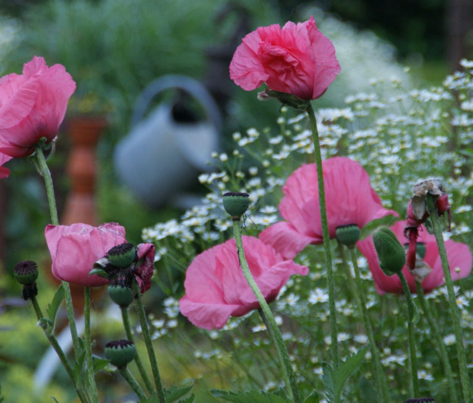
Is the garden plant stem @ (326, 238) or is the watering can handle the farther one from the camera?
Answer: the watering can handle
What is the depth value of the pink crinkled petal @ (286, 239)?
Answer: 79.2 cm
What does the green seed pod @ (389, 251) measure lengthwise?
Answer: 3.3 cm
